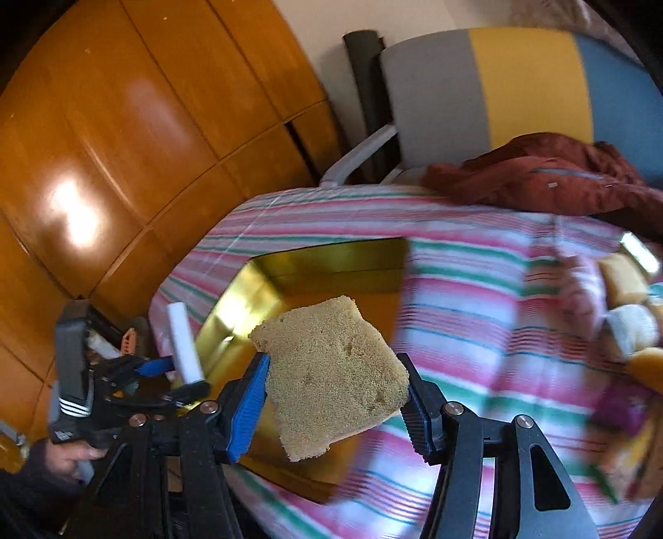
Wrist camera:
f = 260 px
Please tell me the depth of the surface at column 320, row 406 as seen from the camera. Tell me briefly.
0.094 meters, roughly.
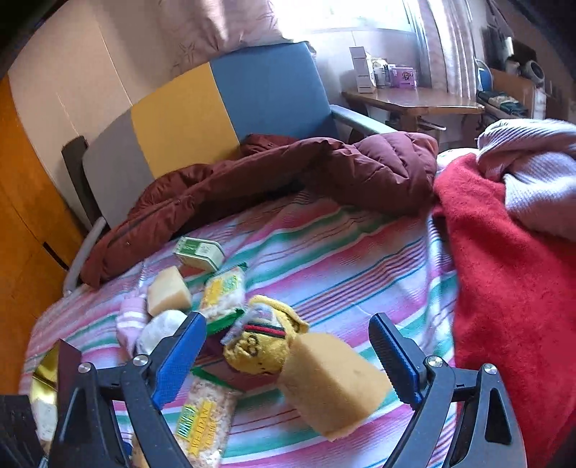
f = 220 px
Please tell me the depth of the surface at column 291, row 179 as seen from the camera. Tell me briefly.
0.317 meters, roughly.
